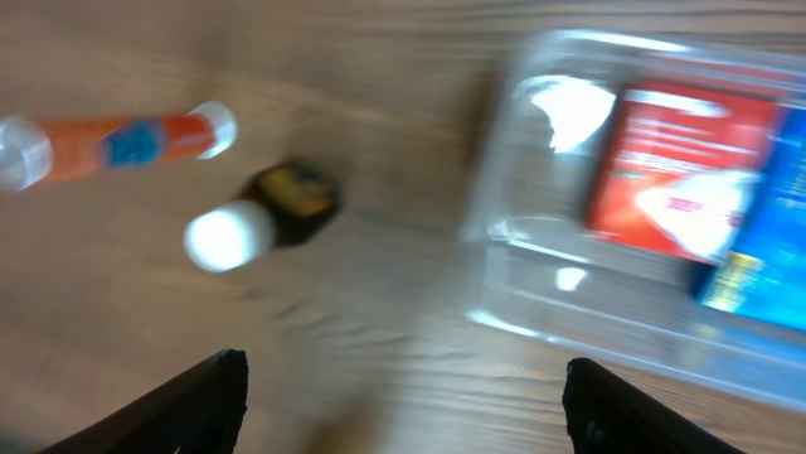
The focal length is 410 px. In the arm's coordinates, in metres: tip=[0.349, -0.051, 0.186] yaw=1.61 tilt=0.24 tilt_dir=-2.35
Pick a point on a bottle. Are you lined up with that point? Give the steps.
Bottle: pixel (286, 206)
Spot straight below the gripper: (451, 200)
Gap right in the image: about -0.088 m
Gap up in the image: about 0.006 m
Image right, in the arm's axes = (cos(yaw), sin(yaw)) = (cos(1.61), sin(1.61)) = (-0.039, 0.999)
Image up, in the arm's axes = (-sin(yaw), cos(yaw)) = (-0.999, -0.039)
Move = gap right * image right + gap up * image up = -0.088 * (-0.039, 0.999) + 0.006 * (-0.999, -0.039) = (-0.003, -0.088) m
New position = tip + move = (0.349, -0.051) + (-0.003, -0.088) = (0.346, -0.139) m
Distance to move = sqrt((-0.003)^2 + (-0.088)^2) = 0.088 m
Lined up (within 0.02 m)? 0.088 >= 0.02, so no
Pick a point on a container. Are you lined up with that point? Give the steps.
Container: pixel (581, 291)
Spot straight below the gripper: (451, 200)
Gap right in the image: about 0.092 m
Gap up in the image: about -0.060 m
Image right, in the arm's axes = (cos(yaw), sin(yaw)) = (cos(1.61), sin(1.61)) = (-0.039, 0.999)
Image up, in the arm's axes = (-sin(yaw), cos(yaw)) = (-0.999, -0.039)
Move = gap right * image right + gap up * image up = 0.092 * (-0.039, 0.999) + (-0.060) * (-0.999, -0.039) = (0.056, 0.094) m
New position = tip + move = (0.349, -0.051) + (0.056, 0.094) = (0.405, 0.043) m
Distance to move = sqrt(0.056^2 + 0.094^2) = 0.109 m
Lined up (within 0.02 m)? 0.109 >= 0.02, so no
